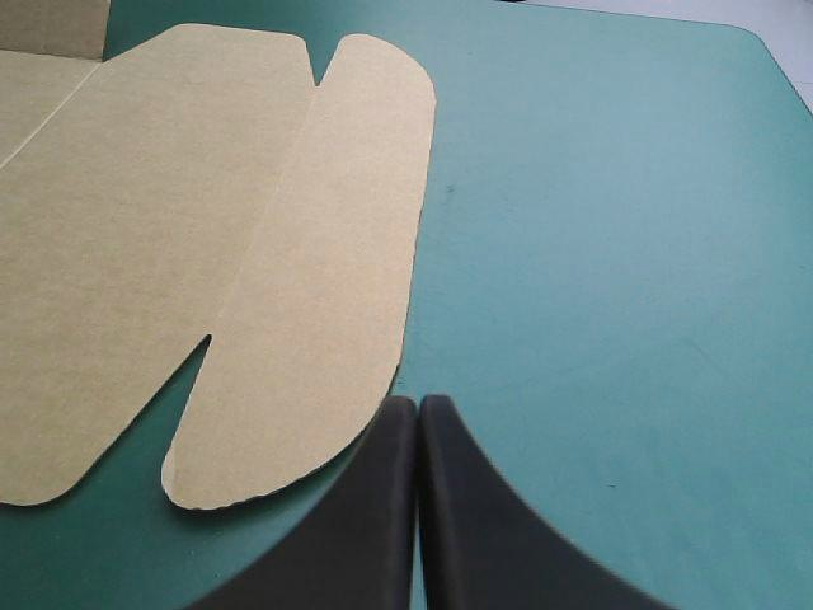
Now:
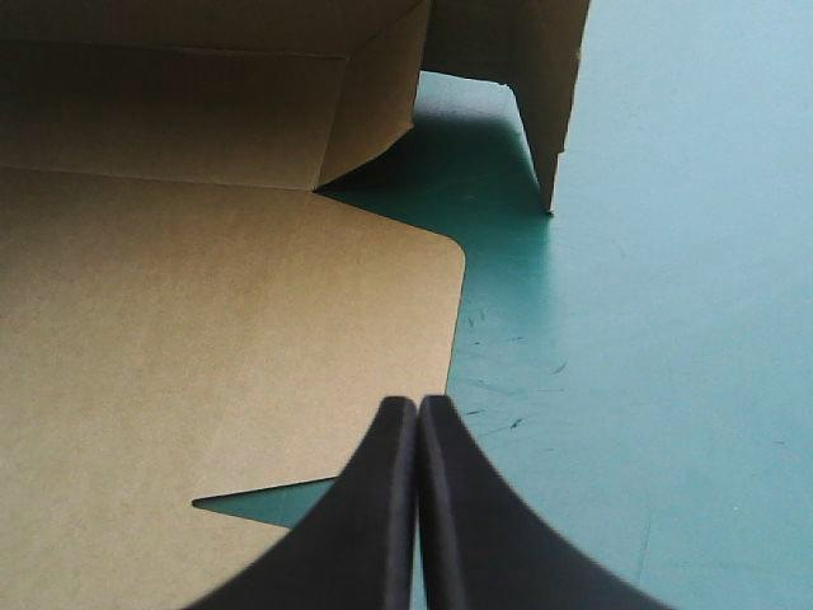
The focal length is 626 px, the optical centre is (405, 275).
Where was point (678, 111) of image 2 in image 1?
[543, 208]
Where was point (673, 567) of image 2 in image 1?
hidden
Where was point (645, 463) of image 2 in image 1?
hidden
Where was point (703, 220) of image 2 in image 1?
[556, 296]
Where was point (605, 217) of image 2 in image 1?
[477, 285]
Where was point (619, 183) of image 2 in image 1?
[491, 259]
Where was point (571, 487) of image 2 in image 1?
hidden
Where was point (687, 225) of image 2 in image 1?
[544, 299]
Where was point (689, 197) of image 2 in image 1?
[546, 277]
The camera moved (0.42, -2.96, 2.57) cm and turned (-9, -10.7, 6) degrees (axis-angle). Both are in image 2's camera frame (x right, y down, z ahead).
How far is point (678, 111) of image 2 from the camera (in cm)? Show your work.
In image 1: (543, 208)
Lens distortion: small
Without the rotation = (543, 208) rotated by (9, 10.7, -6) degrees = (665, 76)
Shift in y = 76 - 111 = -35 px
Pixels from centre = 76 - 275 = -199 px
Depth = (focal length * move down - pixels from centre * move ahead) / shift = (626 * (-2.96) - (-199) * 2.57) / (-35) = (-1852.96 - (-511.43)) / (-35) = -1341.53 / (-35) = 38.3 cm
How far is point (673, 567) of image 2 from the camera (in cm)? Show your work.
In image 1: hidden, so can't triangulate
Depth by eye: about 23.4 cm
